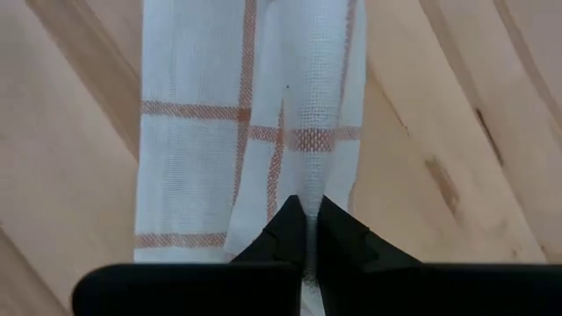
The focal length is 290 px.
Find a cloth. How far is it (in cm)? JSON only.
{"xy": [255, 61], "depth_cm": 14.4}
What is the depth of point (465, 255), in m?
0.174
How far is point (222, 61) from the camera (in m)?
0.144
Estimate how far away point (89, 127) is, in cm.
13.6
